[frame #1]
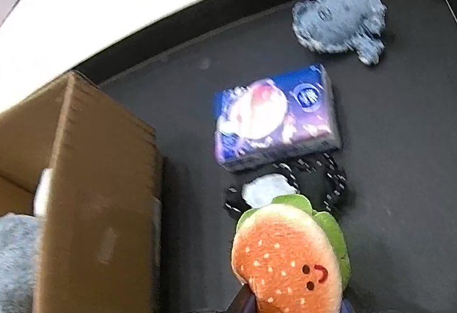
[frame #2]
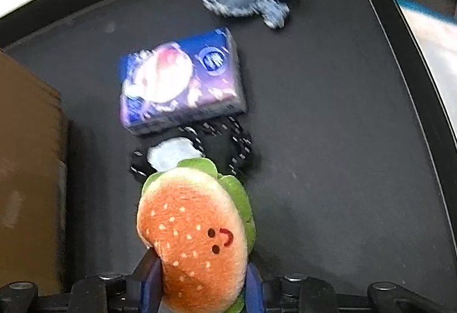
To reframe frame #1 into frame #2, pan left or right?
Right.
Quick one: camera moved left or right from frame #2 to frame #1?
Left.
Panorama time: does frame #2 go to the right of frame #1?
Yes.
